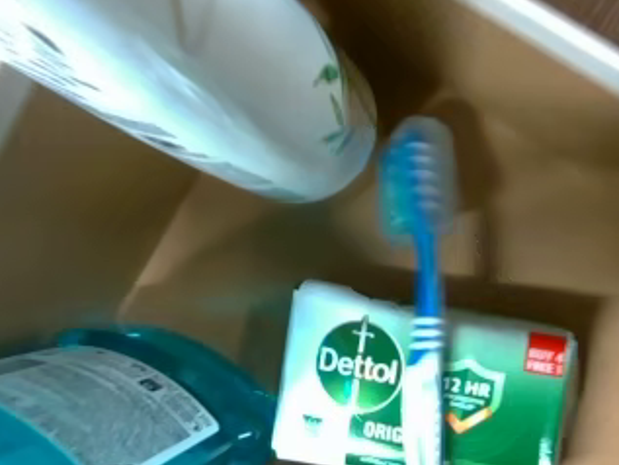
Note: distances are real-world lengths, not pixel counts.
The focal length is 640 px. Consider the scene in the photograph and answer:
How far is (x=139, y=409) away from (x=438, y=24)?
12.7cm

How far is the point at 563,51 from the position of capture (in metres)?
0.11

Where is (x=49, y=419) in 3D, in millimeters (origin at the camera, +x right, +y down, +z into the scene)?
(-60, 44, 153)

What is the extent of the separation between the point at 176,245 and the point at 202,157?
12.3cm

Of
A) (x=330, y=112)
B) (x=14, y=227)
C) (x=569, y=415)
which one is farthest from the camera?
(x=569, y=415)

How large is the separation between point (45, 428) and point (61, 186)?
0.06 metres

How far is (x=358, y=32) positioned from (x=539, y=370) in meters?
0.12

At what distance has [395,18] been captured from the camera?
0.547 ft

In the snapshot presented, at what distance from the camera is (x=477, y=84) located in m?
0.18

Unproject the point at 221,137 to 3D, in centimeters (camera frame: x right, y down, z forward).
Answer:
(-1.5, -1.6, 11.3)

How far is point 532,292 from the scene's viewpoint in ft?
0.66

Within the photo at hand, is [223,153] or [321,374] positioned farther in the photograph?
[321,374]

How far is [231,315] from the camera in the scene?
233mm

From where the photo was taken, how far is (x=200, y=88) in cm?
10.1

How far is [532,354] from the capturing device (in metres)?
0.17

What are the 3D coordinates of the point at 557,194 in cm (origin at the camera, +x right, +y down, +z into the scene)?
(8.1, -1.3, 20.0)

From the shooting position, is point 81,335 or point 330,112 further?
point 81,335

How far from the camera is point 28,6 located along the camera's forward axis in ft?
0.27

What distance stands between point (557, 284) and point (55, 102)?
153 millimetres

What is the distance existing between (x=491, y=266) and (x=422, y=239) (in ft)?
0.11

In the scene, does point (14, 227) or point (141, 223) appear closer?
point (14, 227)

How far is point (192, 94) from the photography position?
0.10 meters

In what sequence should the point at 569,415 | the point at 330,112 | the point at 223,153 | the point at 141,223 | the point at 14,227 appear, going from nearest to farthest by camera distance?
the point at 223,153, the point at 330,112, the point at 14,227, the point at 569,415, the point at 141,223
